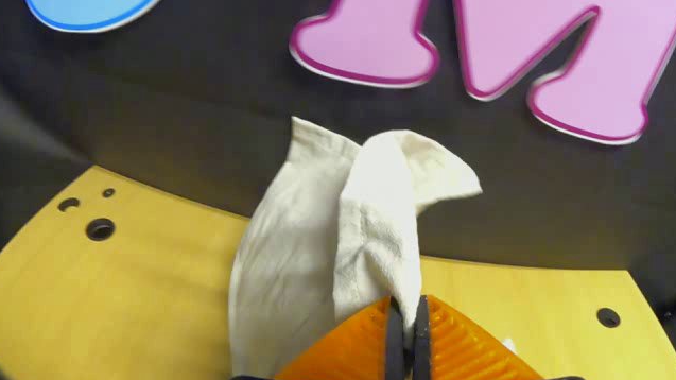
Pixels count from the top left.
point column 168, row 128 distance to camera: 15 in
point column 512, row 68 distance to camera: 10 in
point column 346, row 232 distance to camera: 7 in
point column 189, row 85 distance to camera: 13 in
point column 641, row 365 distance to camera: 13 in
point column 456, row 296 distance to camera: 19 in
